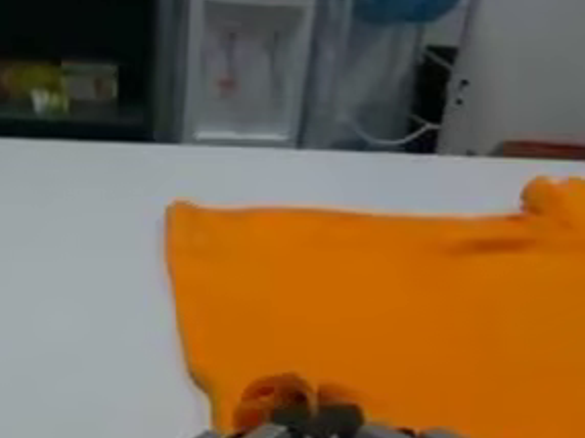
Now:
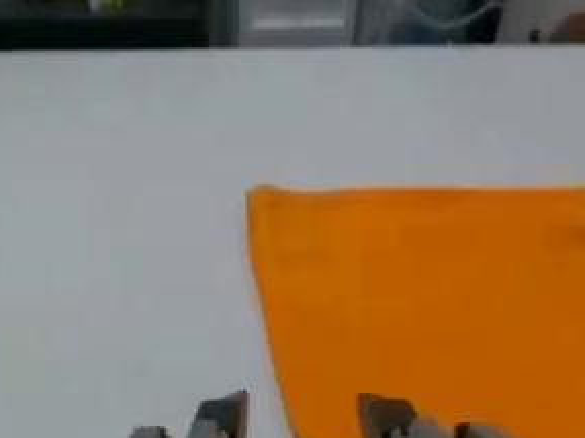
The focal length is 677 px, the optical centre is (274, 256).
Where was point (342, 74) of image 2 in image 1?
[267, 172]
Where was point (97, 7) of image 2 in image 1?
[41, 109]
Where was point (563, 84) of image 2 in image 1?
[488, 192]
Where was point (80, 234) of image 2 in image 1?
out of view
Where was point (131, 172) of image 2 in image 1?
[26, 257]
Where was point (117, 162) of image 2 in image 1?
[12, 246]
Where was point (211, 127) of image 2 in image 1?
[122, 216]
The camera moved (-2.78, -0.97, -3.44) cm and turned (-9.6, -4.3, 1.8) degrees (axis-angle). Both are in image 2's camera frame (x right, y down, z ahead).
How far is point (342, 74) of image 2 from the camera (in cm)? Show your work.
Match in image 1: (267, 172)
Lens distortion: small
Without the rotation = (267, 172) rotated by (9.6, 4.3, -1.8) degrees = (314, 52)
Shift in x = 314 - 342 = -28 px
Pixels from centre = 314 - 274 = 40 px
Depth = (focal length · move right - pixels from centre · move ahead) / shift = (677 · (-2.78) - 40 · (-3.44)) / (-28) = (-1882.06 - (-137.6)) / (-28) = -1744.46 / (-28) = 62.3 cm
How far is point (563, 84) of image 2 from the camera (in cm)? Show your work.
Match in image 1: (488, 192)
Lens distortion: small
Without the rotation = (488, 192) rotated by (9.6, 4.3, -1.8) degrees = (549, 63)
Shift in y = 63 - 84 = -21 px
Pixels from centre = 63 - 256 = -193 px
Depth = (focal length · move down - pixels from centre · move ahead) / shift = (677 · (-0.97) - (-193) · (-3.44)) / (-21) = (-656.69 - 663.92) / (-21) = -1320.61 / (-21) = 62.9 cm
